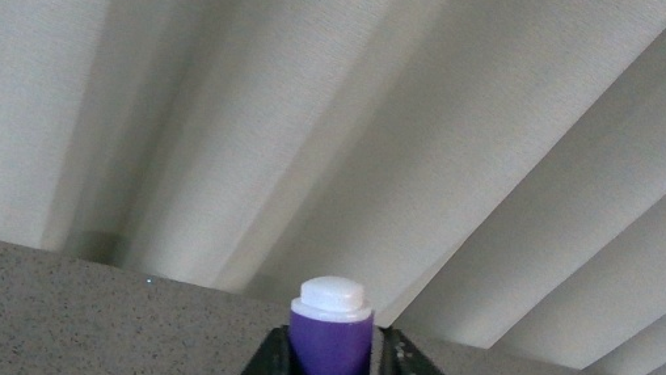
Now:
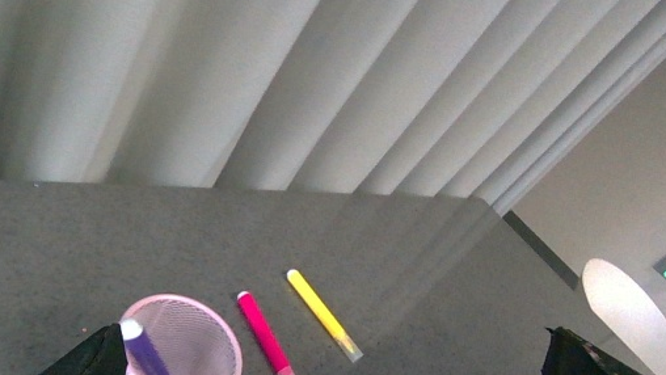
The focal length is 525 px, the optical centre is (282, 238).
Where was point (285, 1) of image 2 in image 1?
[567, 66]
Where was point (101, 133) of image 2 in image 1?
[251, 224]
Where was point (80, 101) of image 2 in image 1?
[231, 173]
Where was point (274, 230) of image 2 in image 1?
out of view
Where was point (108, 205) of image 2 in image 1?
[238, 328]
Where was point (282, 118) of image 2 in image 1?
[509, 248]
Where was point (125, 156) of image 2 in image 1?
[278, 263]
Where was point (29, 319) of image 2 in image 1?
out of view
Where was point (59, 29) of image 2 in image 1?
[224, 68]
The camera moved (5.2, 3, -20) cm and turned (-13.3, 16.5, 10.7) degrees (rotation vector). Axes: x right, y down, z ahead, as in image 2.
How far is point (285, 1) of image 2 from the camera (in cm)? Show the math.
Same point in image 1: (567, 66)
Lens distortion: small
Without the rotation = (567, 66) rotated by (13.3, -16.5, -10.7) degrees = (368, -95)
Parallax in y = -95 − 1 = -96 px
Pixels from centre = -95 − 238 = -333 px
Depth = (focal length × move down − pixels from centre × move ahead) ÷ parallax = (525 × 3 − (-333) × (-20)) ÷ (-96) = (1575 − 6660) ÷ (-96) = -5085 ÷ (-96) = 53.0 cm
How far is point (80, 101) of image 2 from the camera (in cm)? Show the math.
Same point in image 1: (231, 173)
Lens distortion: small
Without the rotation = (231, 173) rotated by (13.3, -16.5, -10.7) degrees = (36, 60)
Parallax in x = 36 − 80 = -44 px
Pixels from centre = 36 − 282 = -246 px
Depth = (focal length × move right − pixels from centre × move ahead) ÷ parallax = (525 × 5.2 − (-246) × (-20)) ÷ (-44) = (2730 − 4920) ÷ (-44) = -2190 ÷ (-44) = 49.8 cm
